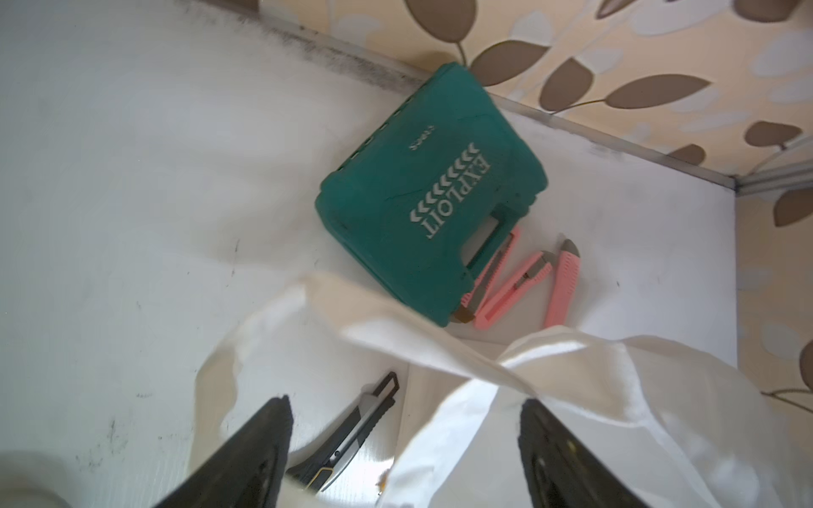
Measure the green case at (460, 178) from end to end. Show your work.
Actual span: about 23.9 cm
Edges: (367, 269), (512, 129)
Apparent span = sqrt((512 - 367)^2 + (269 - 129)^2) = 202 px
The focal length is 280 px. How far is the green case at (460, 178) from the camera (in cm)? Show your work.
Distance from the camera = focal length * actual span / apparent span = 280 * 23.9 / 202 = 33.1 cm
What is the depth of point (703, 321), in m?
0.521
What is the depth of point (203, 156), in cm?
29.5
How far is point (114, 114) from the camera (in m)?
0.271
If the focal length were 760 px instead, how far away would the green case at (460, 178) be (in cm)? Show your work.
Distance from the camera = focal length * actual span / apparent span = 760 * 23.9 / 202 = 89.9 cm
